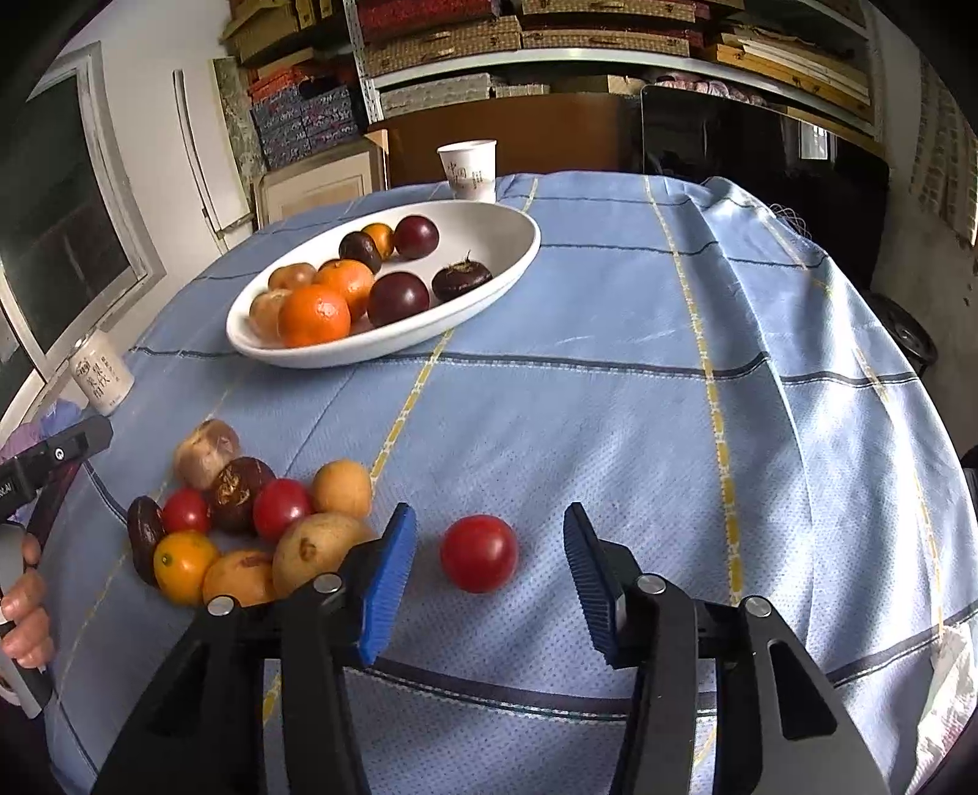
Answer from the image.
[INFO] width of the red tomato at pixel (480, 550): 26 millimeters.
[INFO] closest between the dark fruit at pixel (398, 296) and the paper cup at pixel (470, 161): The dark fruit.
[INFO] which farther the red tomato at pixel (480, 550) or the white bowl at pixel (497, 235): The white bowl.
